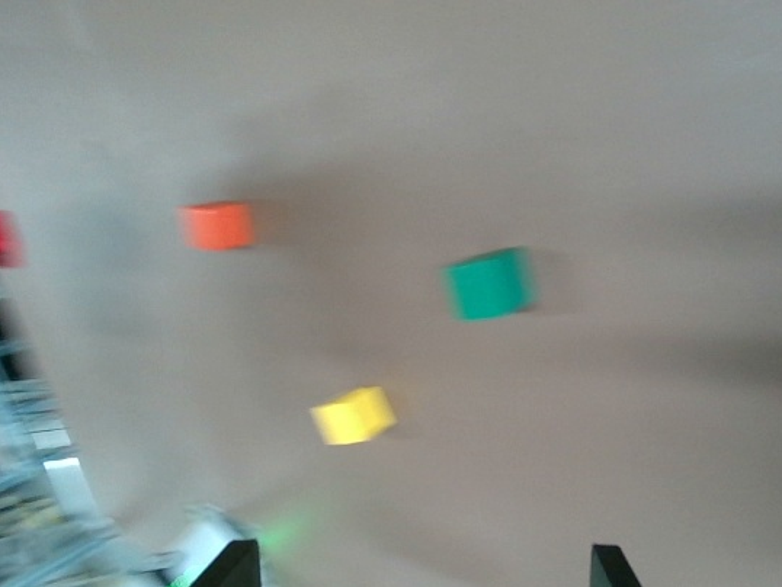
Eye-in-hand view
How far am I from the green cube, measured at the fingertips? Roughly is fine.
The distance from the fingertips to the green cube is 0.32 m.

